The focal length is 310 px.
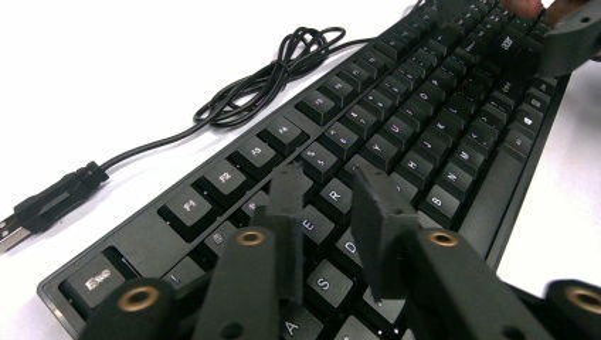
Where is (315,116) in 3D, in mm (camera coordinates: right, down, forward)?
(8, -28, 164)

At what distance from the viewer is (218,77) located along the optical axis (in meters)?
0.20

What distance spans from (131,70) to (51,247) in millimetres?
113

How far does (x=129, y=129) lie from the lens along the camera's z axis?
0.536 feet

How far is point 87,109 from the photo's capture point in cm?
16.6

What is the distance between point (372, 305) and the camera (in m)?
0.11

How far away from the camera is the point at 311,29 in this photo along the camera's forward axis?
0.23 metres

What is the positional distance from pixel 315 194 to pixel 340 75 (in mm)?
85

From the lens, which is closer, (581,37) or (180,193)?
(180,193)

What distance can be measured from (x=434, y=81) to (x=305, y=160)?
11.2 cm

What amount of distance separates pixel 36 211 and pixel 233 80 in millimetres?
123

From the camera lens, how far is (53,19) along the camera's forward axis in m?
0.20

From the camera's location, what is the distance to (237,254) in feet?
0.21

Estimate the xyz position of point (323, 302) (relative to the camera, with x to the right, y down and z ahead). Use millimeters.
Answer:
(8, 48, 111)

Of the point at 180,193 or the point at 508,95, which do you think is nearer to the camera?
the point at 180,193

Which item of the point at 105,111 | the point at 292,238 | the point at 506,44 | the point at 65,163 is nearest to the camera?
the point at 292,238

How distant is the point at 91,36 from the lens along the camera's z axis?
0.20 m
